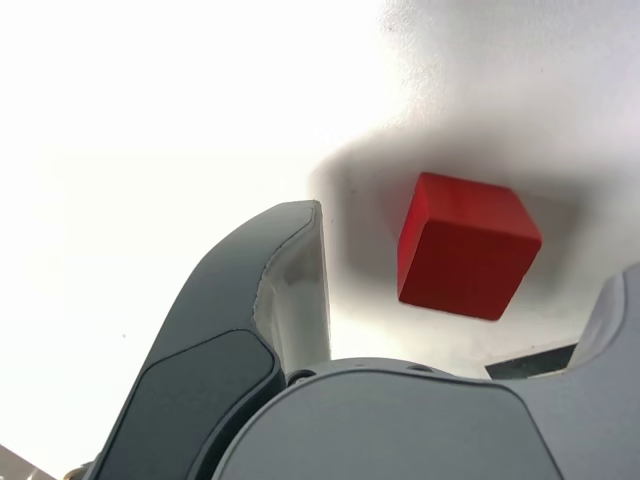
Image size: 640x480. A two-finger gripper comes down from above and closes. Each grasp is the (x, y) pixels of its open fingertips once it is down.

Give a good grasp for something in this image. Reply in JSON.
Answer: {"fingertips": [[363, 218], [549, 245]]}

